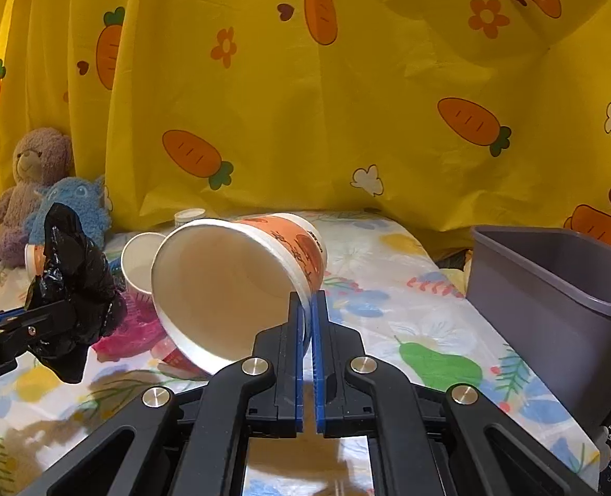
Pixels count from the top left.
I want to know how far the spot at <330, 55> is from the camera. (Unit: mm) Its depth is about 439 millimetres.
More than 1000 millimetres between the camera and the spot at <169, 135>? no
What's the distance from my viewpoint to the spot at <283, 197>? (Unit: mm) It's 612 millimetres away.
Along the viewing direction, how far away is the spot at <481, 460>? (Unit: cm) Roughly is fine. Close to 5 centimetres.
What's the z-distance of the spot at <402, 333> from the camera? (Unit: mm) The camera is 307 millimetres from the spot at <402, 333>.
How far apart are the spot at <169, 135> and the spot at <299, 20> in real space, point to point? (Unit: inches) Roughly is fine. About 14 inches, straight-line.
